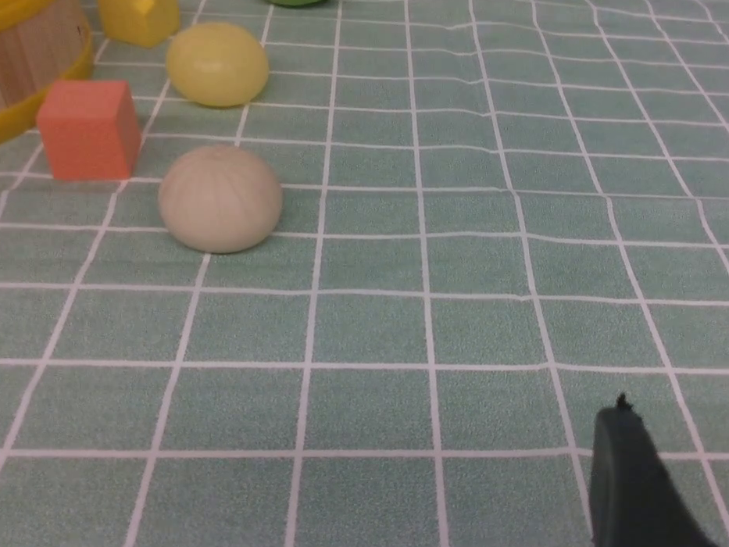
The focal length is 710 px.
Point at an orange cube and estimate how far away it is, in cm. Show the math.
Pixel: (86, 117)
Edges: (39, 130), (140, 130)
Apparent size = 140 − 39 = 101 px
Physical size ≈ 4.7 cm
Distance from the camera = focal length × physical size ÷ apparent size = 710 × 4.7 ÷ 101 = 33.0 cm
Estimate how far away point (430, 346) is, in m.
0.283
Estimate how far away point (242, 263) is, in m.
0.314
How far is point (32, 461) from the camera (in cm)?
23.6
